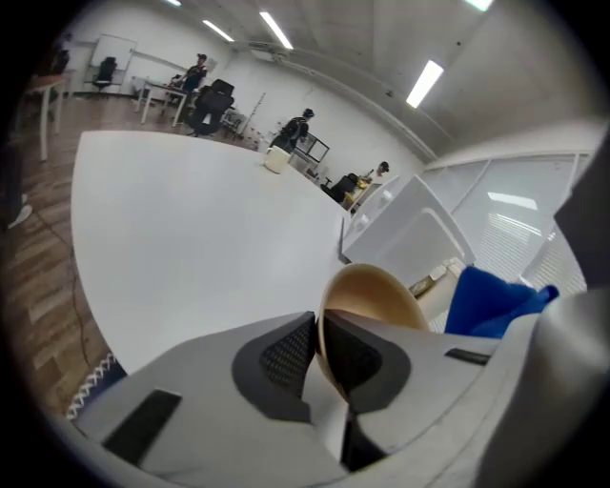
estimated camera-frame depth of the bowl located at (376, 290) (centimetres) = 13
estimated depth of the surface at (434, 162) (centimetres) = 243
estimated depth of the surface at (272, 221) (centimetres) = 29
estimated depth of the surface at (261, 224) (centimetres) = 26
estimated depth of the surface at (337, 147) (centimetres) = 306
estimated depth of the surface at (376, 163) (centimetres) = 299
